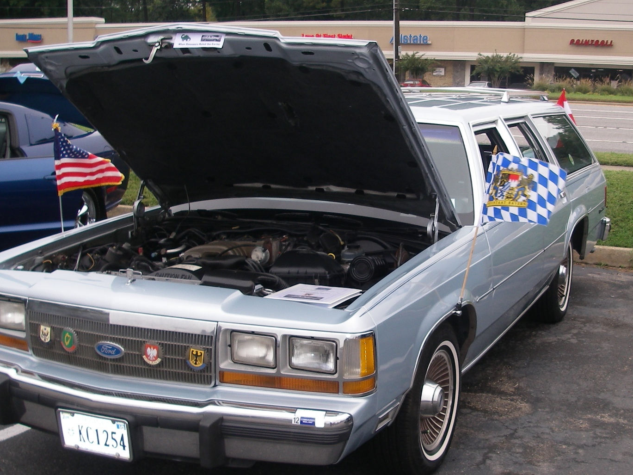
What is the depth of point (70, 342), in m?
3.292
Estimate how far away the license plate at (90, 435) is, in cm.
324.3
